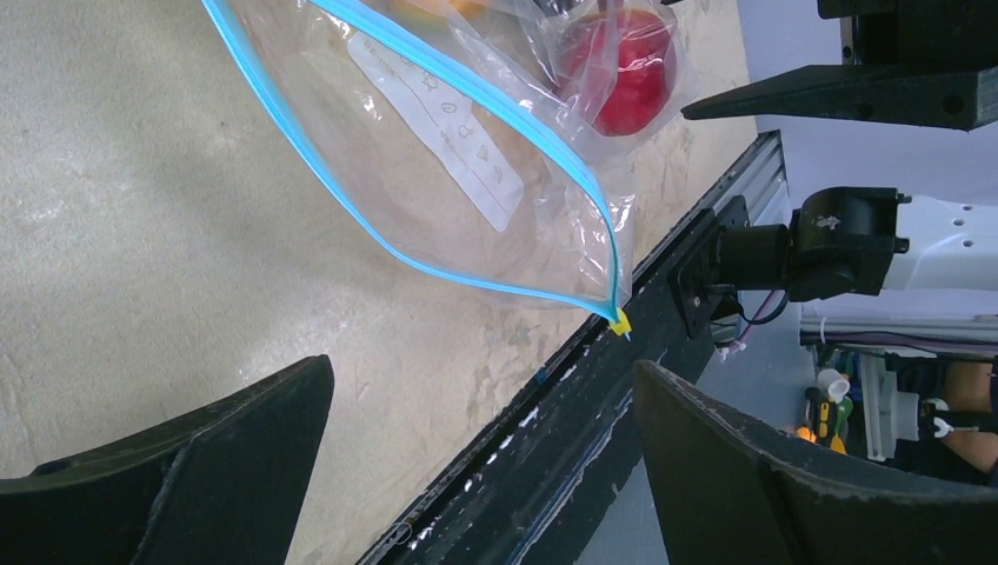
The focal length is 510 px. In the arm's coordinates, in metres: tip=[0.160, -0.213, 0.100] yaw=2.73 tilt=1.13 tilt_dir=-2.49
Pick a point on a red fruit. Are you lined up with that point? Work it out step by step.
Red fruit: pixel (639, 94)
Spot straight below the gripper: (325, 353)
Offset right in the picture: about 0.153 m
Offset up in the picture: about 0.144 m
Picture right, in the arm's axes = (cos(yaw), sin(yaw)) = (cos(2.73), sin(2.73)) = (-0.916, 0.400)
Picture up, in the arm's axes = (-sin(yaw), cos(yaw)) = (-0.400, -0.916)
Move = offset right * picture right + offset up * picture up = 0.153 * (-0.916, 0.400) + 0.144 * (-0.400, -0.916) = (-0.198, -0.071) m
New position = tip + move = (0.160, -0.213) + (-0.198, -0.071) = (-0.038, -0.284) m
Length of the move = sqrt((-0.198)^2 + (-0.071)^2) = 0.210 m
Lined up (within 0.02 m)? 0.210 >= 0.02, so no
